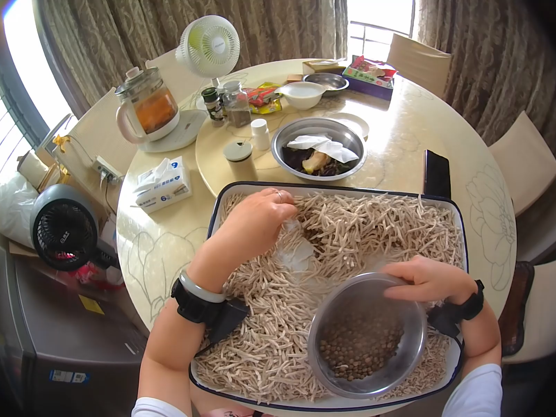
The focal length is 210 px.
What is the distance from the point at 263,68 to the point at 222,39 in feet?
1.251

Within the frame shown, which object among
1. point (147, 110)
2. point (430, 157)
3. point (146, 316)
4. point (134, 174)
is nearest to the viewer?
point (146, 316)

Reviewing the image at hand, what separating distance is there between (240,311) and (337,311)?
0.442 ft

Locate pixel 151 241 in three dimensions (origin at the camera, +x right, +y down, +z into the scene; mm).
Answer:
(-273, 74, 402)

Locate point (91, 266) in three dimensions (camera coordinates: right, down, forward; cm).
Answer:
(-97.7, 31.5, 77.2)

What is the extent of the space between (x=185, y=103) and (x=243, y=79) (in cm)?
26.4

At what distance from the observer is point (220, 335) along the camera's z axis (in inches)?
9.94

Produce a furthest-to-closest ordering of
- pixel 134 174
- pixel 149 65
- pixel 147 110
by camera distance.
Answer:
pixel 149 65 → pixel 134 174 → pixel 147 110

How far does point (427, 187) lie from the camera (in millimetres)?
363

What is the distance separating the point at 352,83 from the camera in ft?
1.825

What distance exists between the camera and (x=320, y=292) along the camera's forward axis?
0.296 meters

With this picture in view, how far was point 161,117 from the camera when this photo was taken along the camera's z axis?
50.7 cm

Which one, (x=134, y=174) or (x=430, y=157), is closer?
(x=430, y=157)

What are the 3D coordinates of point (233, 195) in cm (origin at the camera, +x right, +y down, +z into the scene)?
(-7.8, -2.3, 37.0)

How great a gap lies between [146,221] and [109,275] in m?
0.844

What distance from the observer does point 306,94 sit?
0.489m

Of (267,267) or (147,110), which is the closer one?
(267,267)

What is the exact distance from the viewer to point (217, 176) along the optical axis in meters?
0.434

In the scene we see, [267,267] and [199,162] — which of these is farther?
[199,162]

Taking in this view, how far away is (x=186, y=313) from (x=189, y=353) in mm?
68

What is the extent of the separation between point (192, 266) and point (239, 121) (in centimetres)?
38.7

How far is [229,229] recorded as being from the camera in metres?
0.256

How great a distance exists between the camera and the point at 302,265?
1.049 feet
